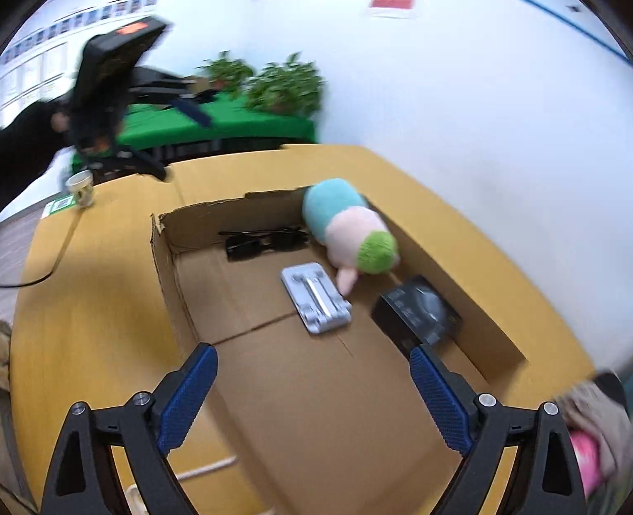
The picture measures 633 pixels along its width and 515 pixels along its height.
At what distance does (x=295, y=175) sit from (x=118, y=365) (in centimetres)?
57.1

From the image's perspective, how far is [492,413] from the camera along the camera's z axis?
0.06 m

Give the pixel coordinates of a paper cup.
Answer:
[81, 188]

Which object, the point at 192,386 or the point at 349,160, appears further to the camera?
the point at 349,160

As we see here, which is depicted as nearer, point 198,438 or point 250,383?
point 198,438

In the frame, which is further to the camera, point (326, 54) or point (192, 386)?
point (326, 54)

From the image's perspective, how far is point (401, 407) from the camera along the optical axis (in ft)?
0.82

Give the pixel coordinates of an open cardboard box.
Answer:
[167, 277]

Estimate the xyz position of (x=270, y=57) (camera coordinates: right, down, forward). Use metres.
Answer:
(-0.306, -1.378, 1.333)

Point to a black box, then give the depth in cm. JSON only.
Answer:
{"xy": [417, 315], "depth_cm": 30.2}

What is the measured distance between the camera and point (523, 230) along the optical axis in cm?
57.5

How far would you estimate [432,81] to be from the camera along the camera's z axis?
664mm

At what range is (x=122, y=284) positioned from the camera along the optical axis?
287 millimetres

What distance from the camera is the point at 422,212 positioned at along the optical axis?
66.8 centimetres

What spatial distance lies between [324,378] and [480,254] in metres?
0.56

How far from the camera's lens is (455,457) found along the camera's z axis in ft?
0.65

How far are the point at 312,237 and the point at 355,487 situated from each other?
0.37 metres

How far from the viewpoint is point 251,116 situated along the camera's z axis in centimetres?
109.2

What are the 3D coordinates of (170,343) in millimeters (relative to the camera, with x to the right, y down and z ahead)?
(-172, 99, 252)

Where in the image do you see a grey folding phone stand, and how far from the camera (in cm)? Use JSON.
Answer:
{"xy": [317, 298], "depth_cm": 31.6}

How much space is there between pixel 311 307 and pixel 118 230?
37.7 cm
